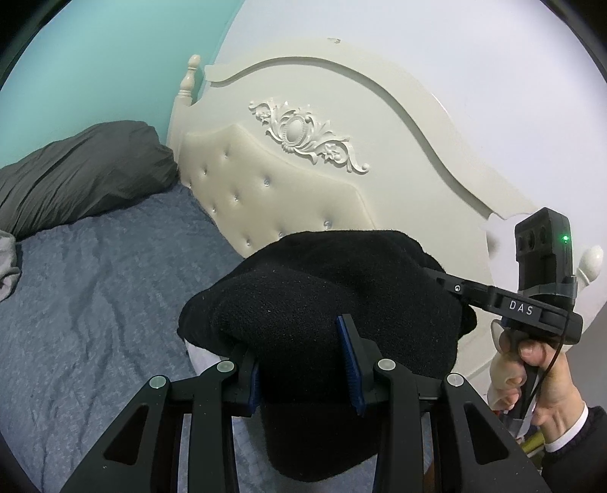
Relative to the camera, the spot at (225, 378) sits at a depth of 7 cm.
From the camera's viewpoint, the farther of the spot at (134, 301) and the spot at (242, 287) is the spot at (134, 301).
The range from the camera to the spot at (137, 92) is 59 cm.
The image puts the spot at (485, 327) at a depth of 35 cm.
From the spot at (485, 327) to the spot at (395, 176) it is 36 cm.
